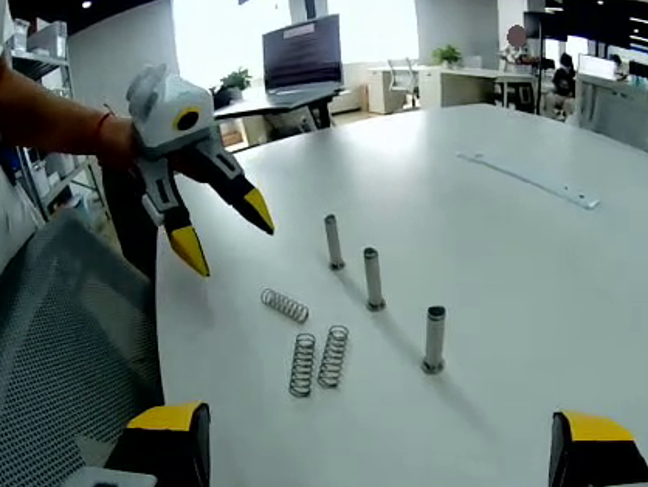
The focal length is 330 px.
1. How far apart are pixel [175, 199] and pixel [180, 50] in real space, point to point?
Estimated: 422.2 centimeters.
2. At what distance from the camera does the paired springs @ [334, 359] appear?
Close to 24.3 centimeters.
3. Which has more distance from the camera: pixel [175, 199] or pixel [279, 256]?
The more distant is pixel [279, 256].
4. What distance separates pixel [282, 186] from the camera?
I'd say 57.1 centimeters.
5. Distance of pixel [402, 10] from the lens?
Around 405.8 centimeters.
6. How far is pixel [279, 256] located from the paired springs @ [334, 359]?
Looks like 16.8 centimeters.
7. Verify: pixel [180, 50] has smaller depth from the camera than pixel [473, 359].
Nope
